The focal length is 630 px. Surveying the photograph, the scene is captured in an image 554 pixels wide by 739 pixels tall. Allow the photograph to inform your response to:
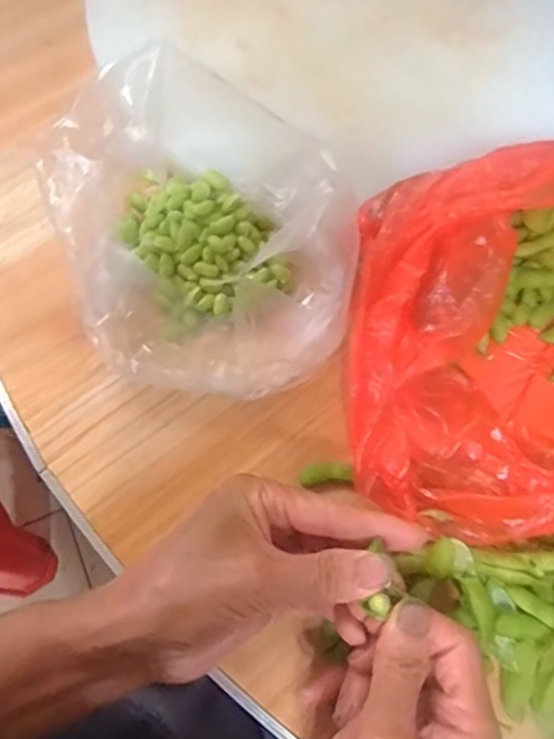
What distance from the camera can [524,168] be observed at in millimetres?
353

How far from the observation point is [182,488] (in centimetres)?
37.6

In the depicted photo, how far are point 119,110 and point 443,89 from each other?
0.248 metres

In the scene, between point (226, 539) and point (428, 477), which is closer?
point (226, 539)

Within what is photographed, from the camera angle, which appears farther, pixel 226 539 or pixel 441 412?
pixel 441 412

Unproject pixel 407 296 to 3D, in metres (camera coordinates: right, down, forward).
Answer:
(0.074, -0.041, 0.355)

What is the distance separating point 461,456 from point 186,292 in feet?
0.644

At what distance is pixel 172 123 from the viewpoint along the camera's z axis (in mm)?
390

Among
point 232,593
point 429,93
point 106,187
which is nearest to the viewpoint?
point 232,593

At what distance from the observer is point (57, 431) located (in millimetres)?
380

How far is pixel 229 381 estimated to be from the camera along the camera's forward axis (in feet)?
1.256

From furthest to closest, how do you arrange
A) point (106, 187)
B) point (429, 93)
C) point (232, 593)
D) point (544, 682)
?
point (429, 93) → point (106, 187) → point (544, 682) → point (232, 593)

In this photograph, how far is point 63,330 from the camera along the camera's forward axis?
0.408 meters

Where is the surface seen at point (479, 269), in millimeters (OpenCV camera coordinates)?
(116, -57, 360)

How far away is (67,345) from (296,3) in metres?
0.325

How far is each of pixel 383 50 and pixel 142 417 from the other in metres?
0.336

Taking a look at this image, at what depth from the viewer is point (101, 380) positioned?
395mm

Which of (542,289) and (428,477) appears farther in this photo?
(542,289)

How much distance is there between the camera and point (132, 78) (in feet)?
1.199

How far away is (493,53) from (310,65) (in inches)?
5.54

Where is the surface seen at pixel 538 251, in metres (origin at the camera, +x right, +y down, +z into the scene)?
(0.166, -0.075, 0.399)

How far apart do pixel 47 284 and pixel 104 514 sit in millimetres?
159

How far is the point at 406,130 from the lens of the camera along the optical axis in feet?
1.497
